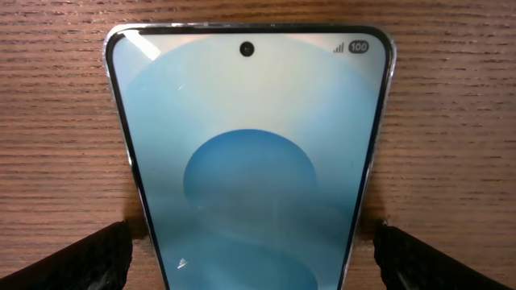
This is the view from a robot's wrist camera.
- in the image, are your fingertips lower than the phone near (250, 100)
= yes
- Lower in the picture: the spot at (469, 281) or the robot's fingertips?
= the spot at (469, 281)
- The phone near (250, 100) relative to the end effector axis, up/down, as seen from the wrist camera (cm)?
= up 5.2
